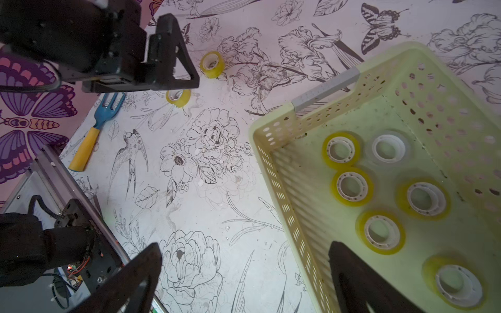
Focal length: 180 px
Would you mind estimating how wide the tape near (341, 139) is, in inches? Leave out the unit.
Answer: 2
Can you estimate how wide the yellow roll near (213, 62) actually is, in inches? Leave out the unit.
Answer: 2
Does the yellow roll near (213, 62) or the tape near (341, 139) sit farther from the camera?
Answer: yellow roll
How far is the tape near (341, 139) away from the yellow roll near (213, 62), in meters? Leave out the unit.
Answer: 0.29
